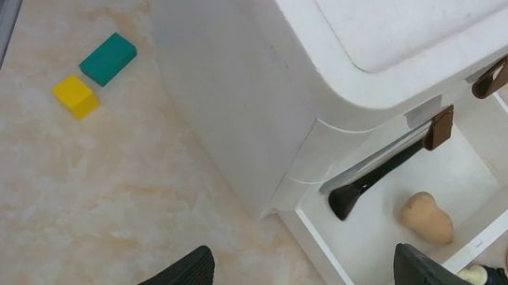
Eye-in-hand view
[request] The gripper is over the beige sponge at <426, 217> and must go to the green brick at <108, 57>. Which way across the image should it move, left or right?
[reply] Left.
[request] Suppose the wrist-camera picture is spun 180 degrees. Of the green brick at <108, 57> or the black brush at <378, 176>, which ends up closer to the image's bottom?
[reply] The green brick.
[request] Which is horizontally closer to the right edge of the image, the green brick at <108, 57> or the black brush at <378, 176>?
[reply] The black brush.
[request] Suppose a grasp at the current spot misses the beige sponge at <426, 217>. Seen from the camera, which side of the empty grasp is the beige sponge at <426, 217> on, right or left?
[reply] Right.
[request] If the image is read out row by row starting from the top, is the beige sponge at <426, 217> reached before the green brick at <108, 57>?
[reply] No.
[request] If you had to point to where the black brush at <378, 176> isn't, would you point right or left of centre?
[reply] Left.
